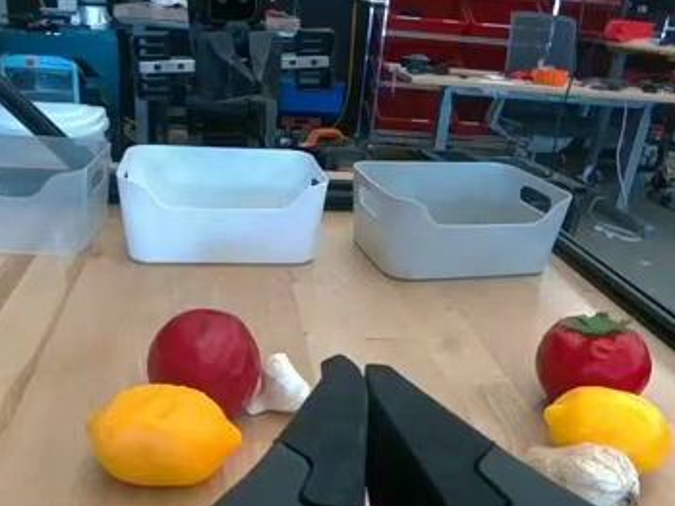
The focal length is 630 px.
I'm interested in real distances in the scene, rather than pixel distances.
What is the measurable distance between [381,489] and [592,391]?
0.32 meters

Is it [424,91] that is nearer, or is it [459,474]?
[459,474]

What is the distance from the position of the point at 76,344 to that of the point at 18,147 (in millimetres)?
310

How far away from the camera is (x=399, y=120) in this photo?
4.09 m

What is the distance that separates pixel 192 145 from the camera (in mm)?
700

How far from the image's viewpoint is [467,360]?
47.1 cm

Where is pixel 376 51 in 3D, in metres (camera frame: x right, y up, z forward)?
(0.240, 1.290, 4.082)

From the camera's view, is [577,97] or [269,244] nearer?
[269,244]

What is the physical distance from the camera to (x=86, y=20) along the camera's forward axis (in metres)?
2.51

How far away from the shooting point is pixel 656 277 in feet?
9.79

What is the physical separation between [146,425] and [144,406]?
1.2cm

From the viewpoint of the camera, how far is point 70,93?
2.52m

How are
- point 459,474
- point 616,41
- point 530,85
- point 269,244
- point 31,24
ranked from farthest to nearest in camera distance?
point 616,41, point 530,85, point 31,24, point 269,244, point 459,474

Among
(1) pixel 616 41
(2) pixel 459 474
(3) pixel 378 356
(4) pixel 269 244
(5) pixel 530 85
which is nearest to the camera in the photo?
(2) pixel 459 474

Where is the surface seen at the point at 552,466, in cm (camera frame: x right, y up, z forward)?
(11.3, -11.3, 33.2)

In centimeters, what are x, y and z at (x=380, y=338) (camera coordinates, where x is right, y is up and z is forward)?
(3.2, -6.7, 48.9)

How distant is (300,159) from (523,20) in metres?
3.34

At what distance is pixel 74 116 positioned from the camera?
2.32m

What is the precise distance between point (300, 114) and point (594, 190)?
6.215ft

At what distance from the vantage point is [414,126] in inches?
161.62

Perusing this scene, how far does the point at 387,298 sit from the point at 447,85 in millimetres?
2931

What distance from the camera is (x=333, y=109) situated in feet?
13.16
